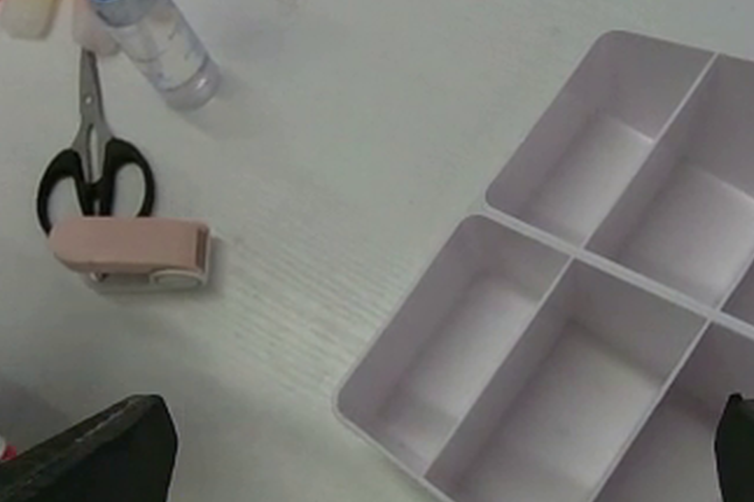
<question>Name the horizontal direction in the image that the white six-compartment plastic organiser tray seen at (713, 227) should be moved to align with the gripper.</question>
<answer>Left</answer>
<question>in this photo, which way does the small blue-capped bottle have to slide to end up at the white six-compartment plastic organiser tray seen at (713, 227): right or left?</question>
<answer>Right</answer>
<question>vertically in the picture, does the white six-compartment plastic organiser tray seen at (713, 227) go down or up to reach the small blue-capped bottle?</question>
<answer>Up</answer>
